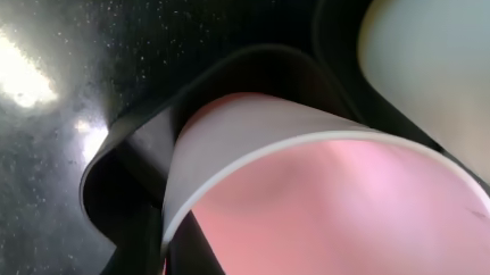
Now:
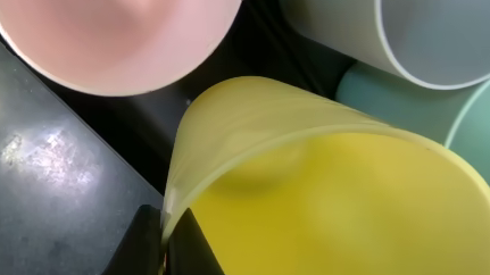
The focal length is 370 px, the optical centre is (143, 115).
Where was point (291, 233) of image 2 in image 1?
out of view
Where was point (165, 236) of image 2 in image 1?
on the gripper
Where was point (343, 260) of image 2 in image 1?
out of view
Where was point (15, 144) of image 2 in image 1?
out of view
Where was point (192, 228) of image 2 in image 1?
on the gripper
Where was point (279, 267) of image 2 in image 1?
out of view
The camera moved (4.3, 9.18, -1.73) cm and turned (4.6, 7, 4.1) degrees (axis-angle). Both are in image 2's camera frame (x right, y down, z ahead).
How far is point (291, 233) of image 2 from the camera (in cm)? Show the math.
Same point in image 1: out of view, so can't triangulate
Depth ≈ 14.1 cm
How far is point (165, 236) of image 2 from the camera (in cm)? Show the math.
Same point in image 1: it moves with the camera, so can't triangulate
Depth ≈ 7.9 cm
